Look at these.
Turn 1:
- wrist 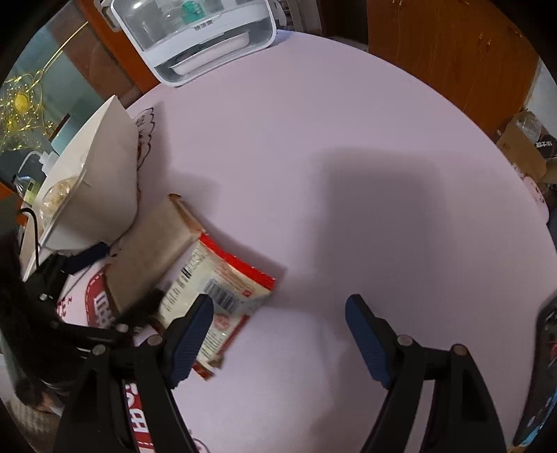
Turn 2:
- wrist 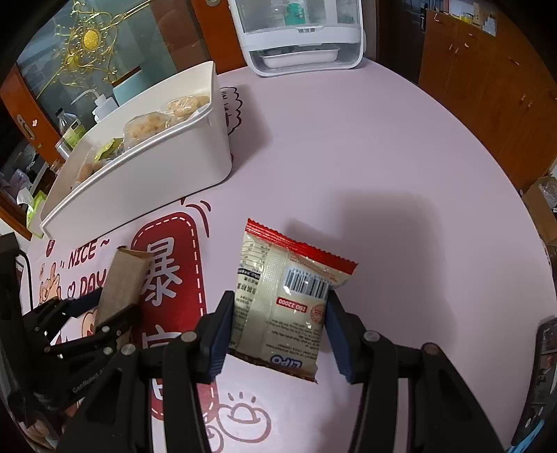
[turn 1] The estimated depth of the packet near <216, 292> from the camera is 12.6 cm.
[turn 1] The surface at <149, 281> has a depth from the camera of 14.9 cm.
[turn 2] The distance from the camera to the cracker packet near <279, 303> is 10.8 cm.
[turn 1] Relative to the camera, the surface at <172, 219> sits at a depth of 15.9 cm.
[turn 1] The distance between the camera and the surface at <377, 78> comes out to 19.2 cm.
